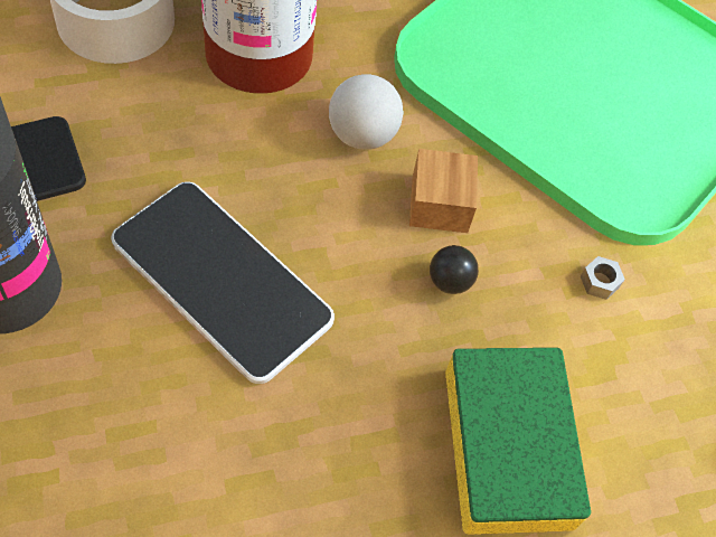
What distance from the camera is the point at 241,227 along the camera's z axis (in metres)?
0.699

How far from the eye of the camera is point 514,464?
1.966ft

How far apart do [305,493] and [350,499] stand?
0.094 ft

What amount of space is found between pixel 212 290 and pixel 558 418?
24.9cm

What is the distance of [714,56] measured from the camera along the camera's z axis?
836 millimetres

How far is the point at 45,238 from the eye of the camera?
62.0 centimetres

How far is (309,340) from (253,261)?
73 mm

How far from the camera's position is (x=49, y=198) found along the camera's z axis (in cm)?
70.6

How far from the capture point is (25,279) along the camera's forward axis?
0.611 meters

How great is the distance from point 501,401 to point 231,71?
33.7 cm

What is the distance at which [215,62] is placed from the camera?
30.07 inches

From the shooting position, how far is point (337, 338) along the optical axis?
0.670 metres

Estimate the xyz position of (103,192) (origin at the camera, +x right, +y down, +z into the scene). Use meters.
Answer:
(-0.187, -0.056, 0.713)

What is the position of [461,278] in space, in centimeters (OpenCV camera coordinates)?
(7.2, 0.7, 67.0)

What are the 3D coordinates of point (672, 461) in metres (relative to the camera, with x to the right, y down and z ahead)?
(0.211, 0.129, 0.646)

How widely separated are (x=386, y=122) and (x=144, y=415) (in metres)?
0.273

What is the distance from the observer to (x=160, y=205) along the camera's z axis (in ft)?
2.303

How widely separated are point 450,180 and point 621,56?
231 mm
